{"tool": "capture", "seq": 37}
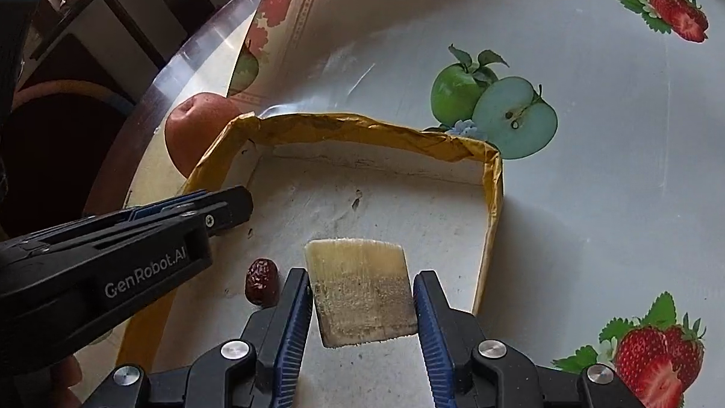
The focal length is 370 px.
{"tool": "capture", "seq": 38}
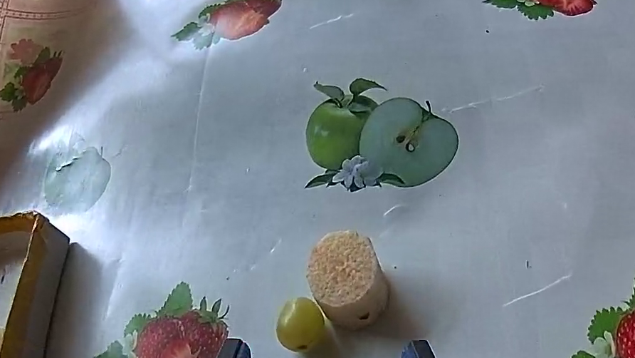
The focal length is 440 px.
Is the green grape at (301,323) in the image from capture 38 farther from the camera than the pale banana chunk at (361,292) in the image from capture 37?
Yes
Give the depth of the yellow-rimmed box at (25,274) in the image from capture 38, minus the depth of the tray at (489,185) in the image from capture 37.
6.2 cm
